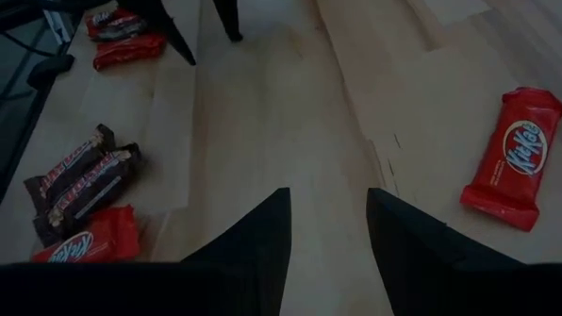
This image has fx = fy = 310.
How far must the arm move sideways so the gripper is aligned with the brown PayDay bar @ x=100, y=185 (m)? Use signs: + is right.
Answer: -0.170
What's the approach distance from the fingertips to the red candy bar wrapper @ x=501, y=192 (m)?
Answer: 0.054
Compute the lateral displacement of the dark brown candy bar @ x=46, y=187 from the center of the fingertips. In m, please. Use signs: + is right.
Answer: -0.227
Advance the TCP 0.06 meters along its approach direction: would it remain short of the brown PayDay bar @ x=100, y=185? Answer yes or no.
Answer: yes
Distance of the dark brown candy bar @ x=46, y=187 from the lens (m)?
Answer: 0.255
